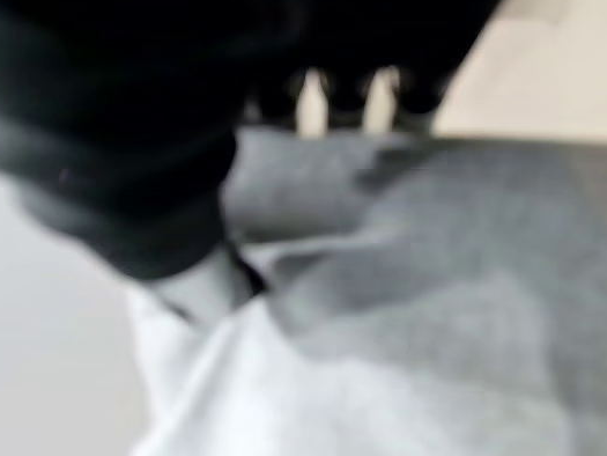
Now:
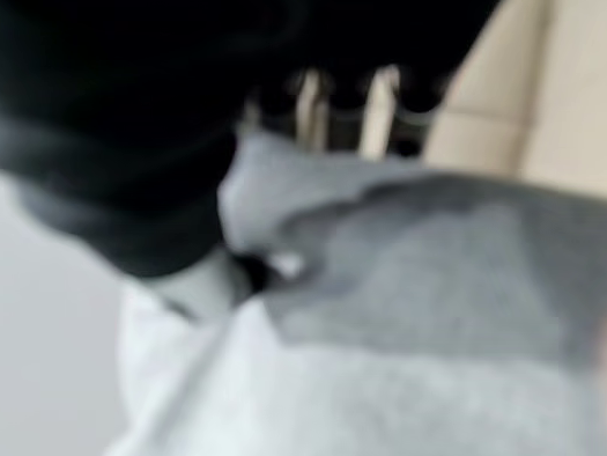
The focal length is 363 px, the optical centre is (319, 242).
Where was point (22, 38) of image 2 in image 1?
on the gripper
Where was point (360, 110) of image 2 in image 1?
on the gripper
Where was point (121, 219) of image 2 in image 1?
on the gripper
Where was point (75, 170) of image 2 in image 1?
on the gripper
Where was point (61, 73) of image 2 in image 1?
on the gripper
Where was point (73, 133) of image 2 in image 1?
on the gripper
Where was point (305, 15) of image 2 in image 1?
on the gripper
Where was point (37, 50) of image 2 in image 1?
on the gripper
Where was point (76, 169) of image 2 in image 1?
on the gripper
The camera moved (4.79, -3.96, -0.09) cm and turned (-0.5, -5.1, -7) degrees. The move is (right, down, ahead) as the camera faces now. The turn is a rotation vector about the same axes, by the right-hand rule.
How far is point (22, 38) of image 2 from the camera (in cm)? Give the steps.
In image 1: it moves with the camera, so can't triangulate
Estimated depth ≈ 4.1 cm
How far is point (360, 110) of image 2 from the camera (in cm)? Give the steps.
In image 1: it moves with the camera, so can't triangulate
Estimated depth ≈ 12.1 cm
